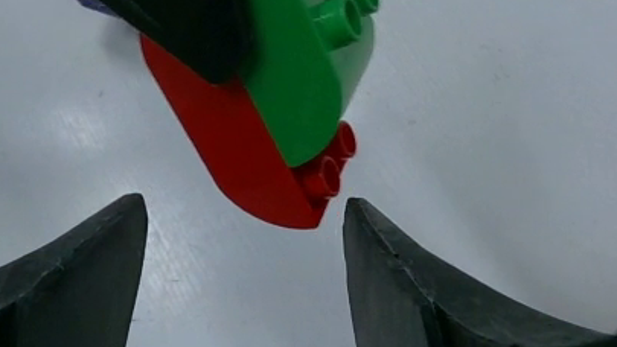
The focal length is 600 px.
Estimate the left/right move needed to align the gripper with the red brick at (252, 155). right by 0.3 centimetres
